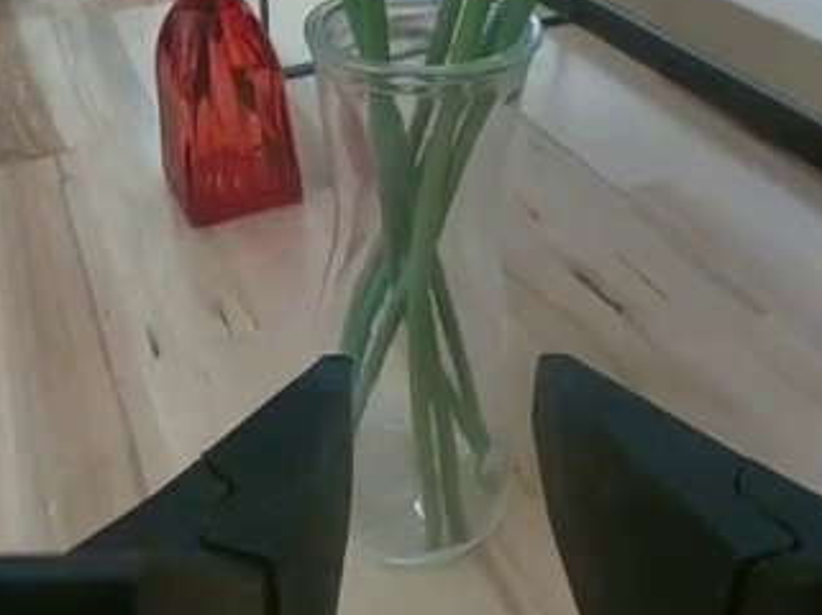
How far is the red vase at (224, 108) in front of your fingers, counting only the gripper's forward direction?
24 centimeters

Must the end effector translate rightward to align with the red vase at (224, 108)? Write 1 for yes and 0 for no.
0

